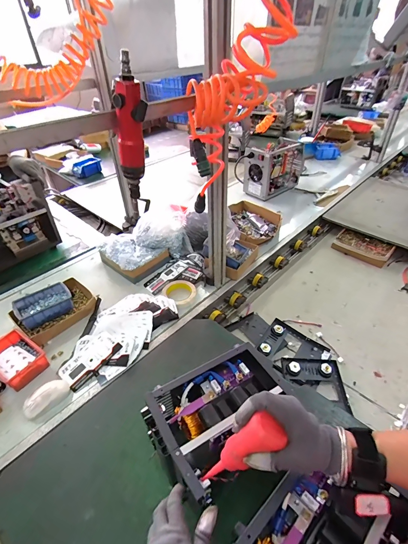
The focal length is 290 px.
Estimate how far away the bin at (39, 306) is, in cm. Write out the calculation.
Opposite edges: (16, 318), (71, 294)
Actual size ≈ 17.6 cm
Size in the image = √((71 − 16)² + (318 − 294)²) = 60 px
Depth = focal length × actual size ÷ size in the image = 290 × 17.6 ÷ 60 = 85.1 cm
